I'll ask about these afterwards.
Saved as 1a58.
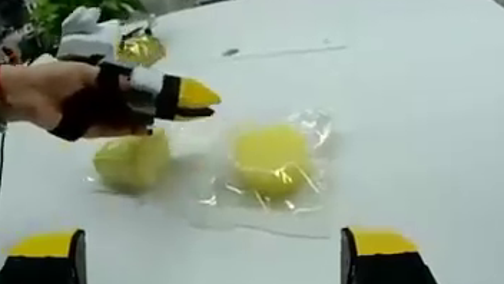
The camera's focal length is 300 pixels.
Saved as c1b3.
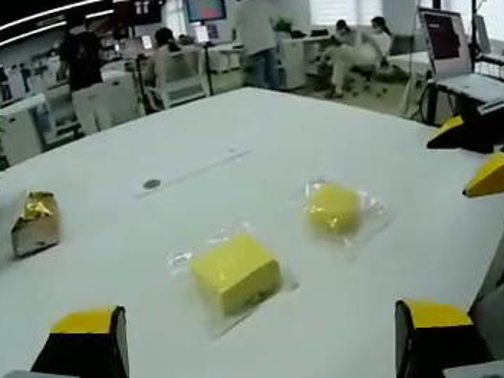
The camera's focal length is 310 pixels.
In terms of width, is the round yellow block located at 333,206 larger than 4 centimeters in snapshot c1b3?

yes

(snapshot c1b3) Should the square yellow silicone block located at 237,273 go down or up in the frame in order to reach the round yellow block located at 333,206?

up

